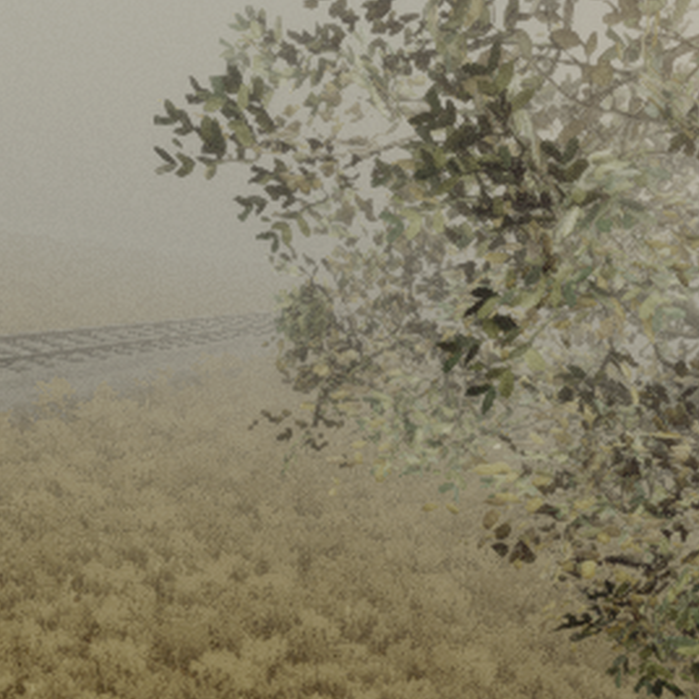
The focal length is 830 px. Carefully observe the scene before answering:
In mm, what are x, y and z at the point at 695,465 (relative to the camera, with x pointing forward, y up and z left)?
(7142, -1030, -2817)

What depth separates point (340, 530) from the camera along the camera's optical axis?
12986mm

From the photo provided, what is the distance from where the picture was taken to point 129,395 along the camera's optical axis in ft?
63.9

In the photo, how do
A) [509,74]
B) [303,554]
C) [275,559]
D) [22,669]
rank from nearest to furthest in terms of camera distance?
1. [509,74]
2. [22,669]
3. [275,559]
4. [303,554]

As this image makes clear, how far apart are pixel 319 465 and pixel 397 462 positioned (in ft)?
5.79

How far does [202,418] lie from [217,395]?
4058mm

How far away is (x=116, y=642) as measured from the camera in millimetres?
8042

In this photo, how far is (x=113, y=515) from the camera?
11.5 m

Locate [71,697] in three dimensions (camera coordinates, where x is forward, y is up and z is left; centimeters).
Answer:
(750, -343, 275)

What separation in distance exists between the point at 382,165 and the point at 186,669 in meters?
5.71

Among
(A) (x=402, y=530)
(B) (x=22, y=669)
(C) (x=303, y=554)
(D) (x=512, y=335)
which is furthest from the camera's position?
(A) (x=402, y=530)

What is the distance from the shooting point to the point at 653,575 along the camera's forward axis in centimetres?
658

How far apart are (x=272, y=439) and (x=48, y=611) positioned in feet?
32.1

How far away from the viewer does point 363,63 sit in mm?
7427

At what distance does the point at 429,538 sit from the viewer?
13.4 metres

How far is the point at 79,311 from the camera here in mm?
30219

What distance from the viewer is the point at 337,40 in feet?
22.5

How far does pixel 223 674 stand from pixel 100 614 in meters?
1.82

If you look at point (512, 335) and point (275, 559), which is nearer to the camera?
point (512, 335)

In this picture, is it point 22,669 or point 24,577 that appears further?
point 24,577

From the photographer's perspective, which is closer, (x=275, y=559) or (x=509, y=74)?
(x=509, y=74)
